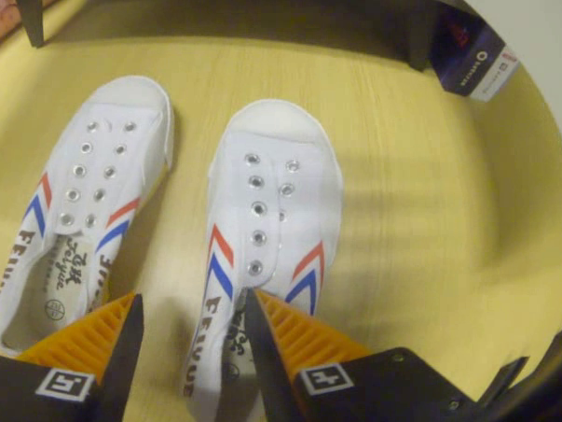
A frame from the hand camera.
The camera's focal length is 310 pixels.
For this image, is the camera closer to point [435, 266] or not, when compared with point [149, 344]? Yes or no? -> no
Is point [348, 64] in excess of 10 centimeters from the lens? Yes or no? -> yes
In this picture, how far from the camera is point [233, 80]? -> about 23.8 centimeters
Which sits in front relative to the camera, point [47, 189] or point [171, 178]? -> point [47, 189]
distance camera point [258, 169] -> about 17.3 centimeters
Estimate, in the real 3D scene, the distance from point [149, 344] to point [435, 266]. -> about 21.4 centimeters
